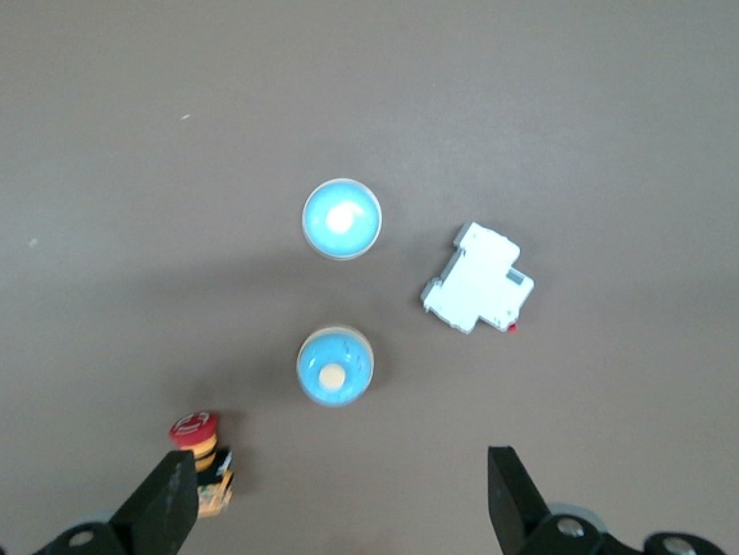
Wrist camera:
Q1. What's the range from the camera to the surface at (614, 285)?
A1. 41.2 cm

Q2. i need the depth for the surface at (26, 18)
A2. 39.3 cm

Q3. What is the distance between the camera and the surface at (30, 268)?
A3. 41.6 cm

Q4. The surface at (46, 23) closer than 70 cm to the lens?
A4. yes

